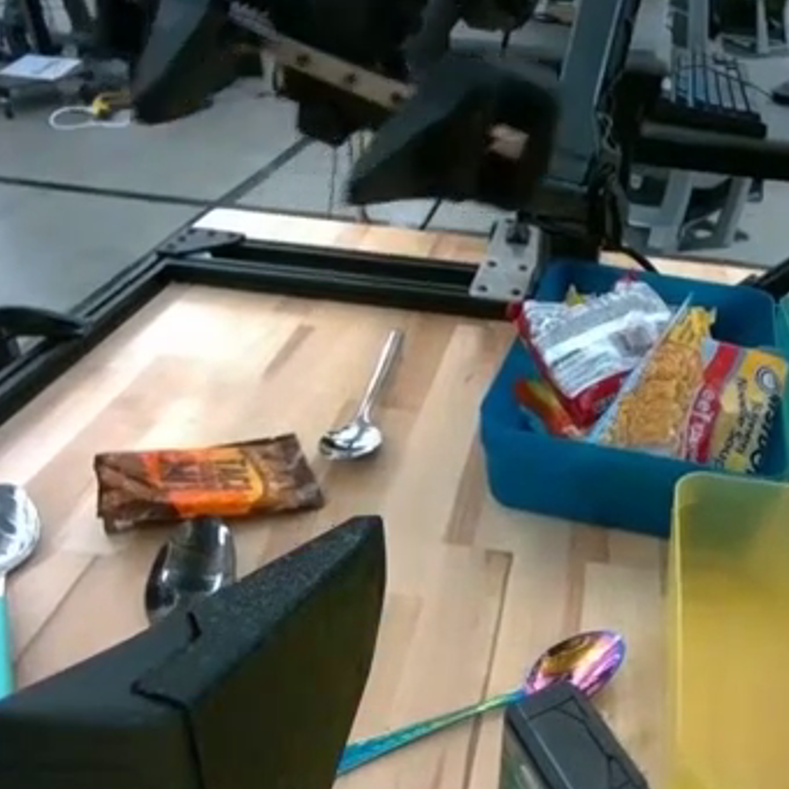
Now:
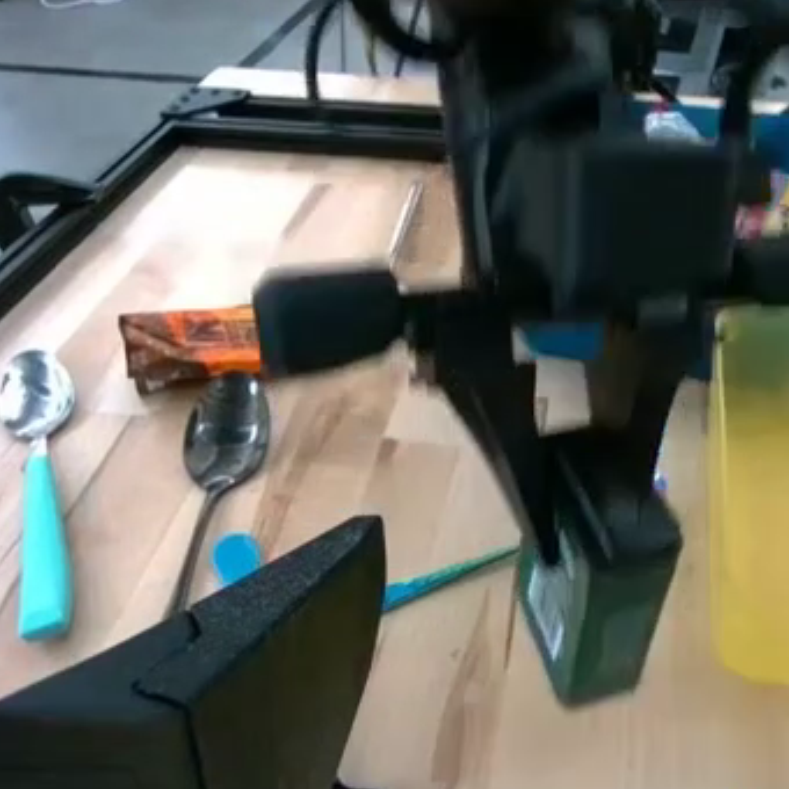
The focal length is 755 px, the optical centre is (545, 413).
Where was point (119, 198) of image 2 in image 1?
[106, 331]
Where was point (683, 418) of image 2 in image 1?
[642, 579]
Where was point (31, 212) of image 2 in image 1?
[18, 343]
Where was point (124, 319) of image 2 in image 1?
[100, 458]
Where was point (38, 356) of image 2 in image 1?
[8, 490]
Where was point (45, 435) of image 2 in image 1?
[4, 573]
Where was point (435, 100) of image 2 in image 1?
[417, 252]
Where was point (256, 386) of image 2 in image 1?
[225, 534]
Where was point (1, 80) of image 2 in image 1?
out of view
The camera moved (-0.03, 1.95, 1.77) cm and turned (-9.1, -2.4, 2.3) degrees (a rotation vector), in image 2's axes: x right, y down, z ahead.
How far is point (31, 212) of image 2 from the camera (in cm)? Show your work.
Match in image 1: (18, 343)
Lens distortion: small
With the camera's turn undone = (18, 343) rotated by (9.1, 2.4, -2.3) degrees = (47, 244)
Parallax in y = 244 − 212 = 32 px
Pixels from centre = 244 − 413 = -169 px
Depth = (focal length × move down − pixels from centre × move ahead) / parallax = (755 × 1.95 − (-169) × 1.77) / 32 = (1472.25 − (-299.13)) / 32 = 1771.38 / 32 = 55.4 cm
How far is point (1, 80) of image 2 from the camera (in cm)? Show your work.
Match in image 1: out of view, so can't triangulate
Depth ≈ 299.0 cm
